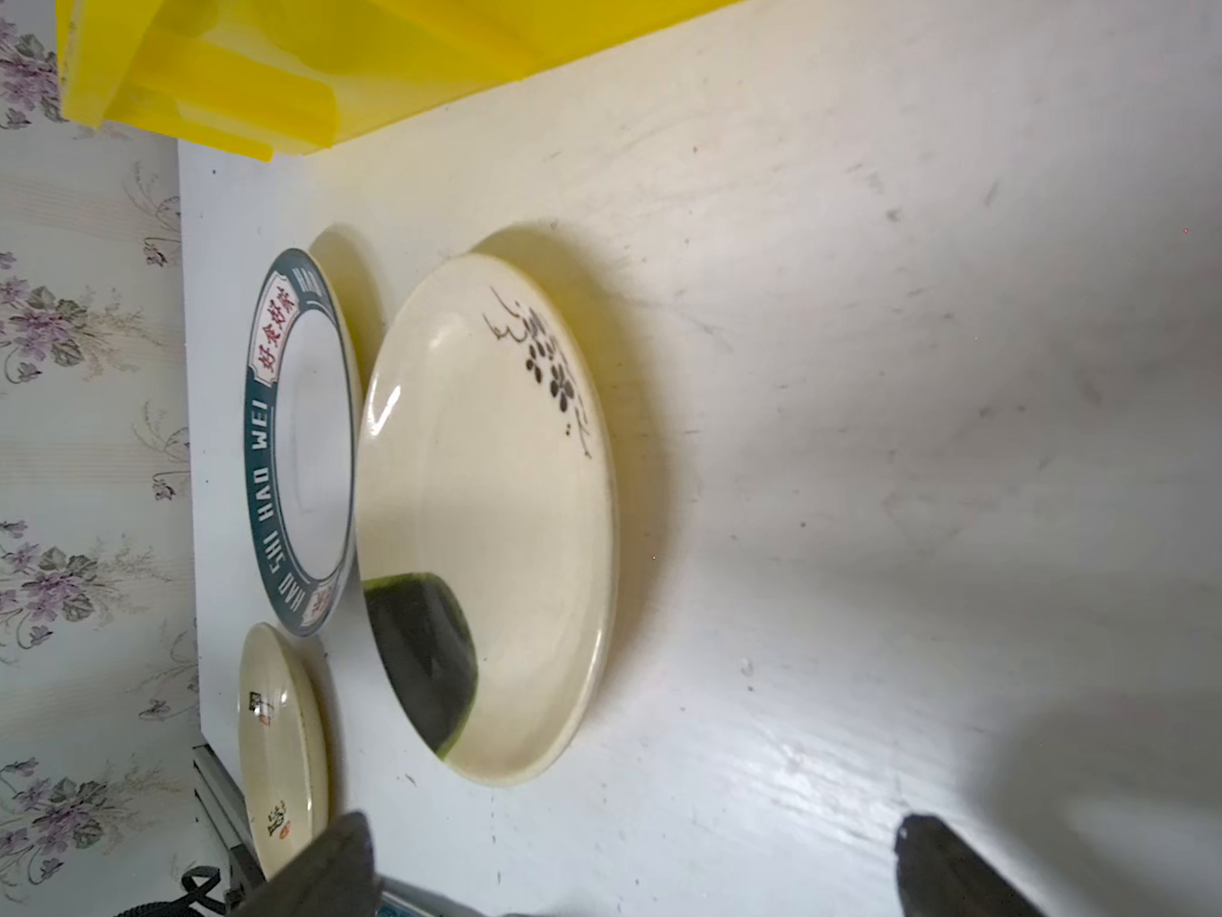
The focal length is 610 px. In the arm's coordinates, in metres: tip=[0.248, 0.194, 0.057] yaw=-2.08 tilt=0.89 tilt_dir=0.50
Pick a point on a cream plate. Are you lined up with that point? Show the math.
Cream plate: pixel (281, 739)
Going straight down, the gripper lands at: (787, 750)
Gap right in the image ≈ -0.374 m
Gap up in the image ≈ -0.108 m
Image right, in the arm's axes = (cos(yaw), sin(yaw)) = (cos(-2.08), sin(-2.08)) = (-0.487, -0.873)
Image up, in the arm's axes = (-sin(yaw), cos(yaw)) = (0.873, -0.487)
Move = gap right × image right + gap up × image up = -0.374 × (-0.487, -0.873) + (-0.108) × (0.873, -0.487) = (0.088, 0.379) m
New position = tip + move = (0.248, 0.194) + (0.088, 0.379) = (0.336, 0.573) m
Distance to move = √(0.088² + 0.379²) = 0.389 m
Lined up (within 0.02 m)? 0.389 ≥ 0.02, so no
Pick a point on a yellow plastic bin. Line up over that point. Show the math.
Yellow plastic bin: pixel (257, 63)
Going straight down, the gripper lands at: (787, 750)
Gap right in the image ≈ -0.159 m
Gap up in the image ≈ 0.178 m
Image right, in the arm's axes = (cos(yaw), sin(yaw)) = (cos(-2.08), sin(-2.08)) = (-0.487, -0.873)
Image up, in the arm's axes = (-sin(yaw), cos(yaw)) = (0.873, -0.487)
Move = gap right × image right + gap up × image up = -0.159 × (-0.487, -0.873) + 0.178 × (0.873, -0.487) = (0.233, 0.052) m
New position = tip + move = (0.248, 0.194) + (0.233, 0.052) = (0.481, 0.246) m
Distance to move = √(0.233² + 0.052²) = 0.239 m
Lined up already (within 0.02 m)? 0.239 ≥ 0.02, so no
